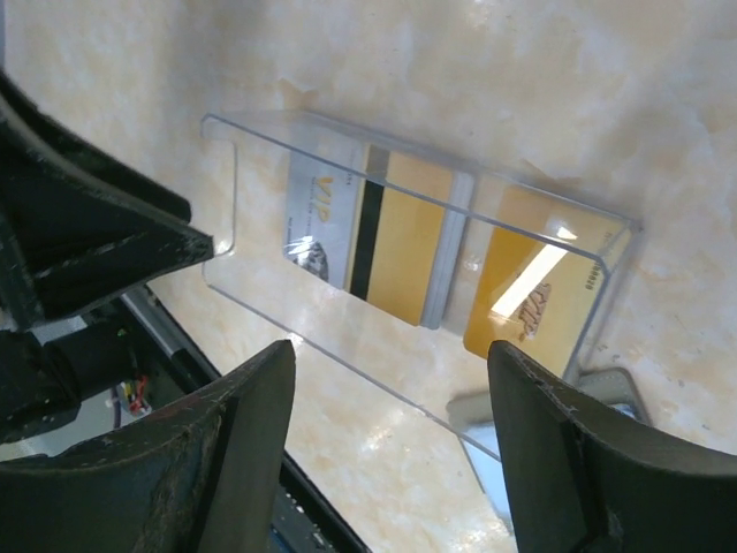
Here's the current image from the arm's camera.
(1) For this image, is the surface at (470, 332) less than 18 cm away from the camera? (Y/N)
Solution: N
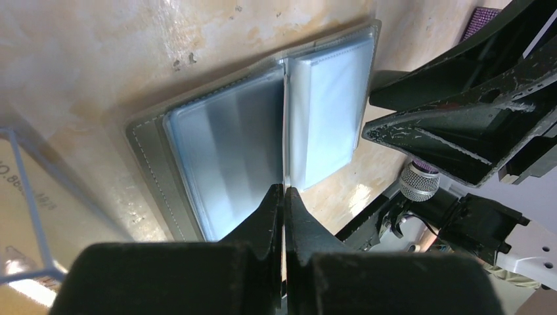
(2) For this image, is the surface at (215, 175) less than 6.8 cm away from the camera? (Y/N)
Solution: N
